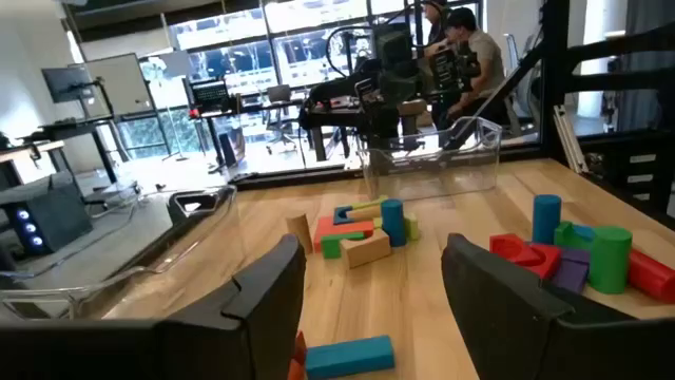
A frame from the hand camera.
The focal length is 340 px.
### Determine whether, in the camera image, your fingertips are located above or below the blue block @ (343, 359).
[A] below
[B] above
B

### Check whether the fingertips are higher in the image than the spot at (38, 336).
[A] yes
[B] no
A

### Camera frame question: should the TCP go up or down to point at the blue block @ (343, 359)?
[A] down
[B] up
A

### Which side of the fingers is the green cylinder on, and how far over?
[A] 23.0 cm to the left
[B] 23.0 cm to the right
B

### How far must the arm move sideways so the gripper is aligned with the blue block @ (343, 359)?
0.9 cm to the left

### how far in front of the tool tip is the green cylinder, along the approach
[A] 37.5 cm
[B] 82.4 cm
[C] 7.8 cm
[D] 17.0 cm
D

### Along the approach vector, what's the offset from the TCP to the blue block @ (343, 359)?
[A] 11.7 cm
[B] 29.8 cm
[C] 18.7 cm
A

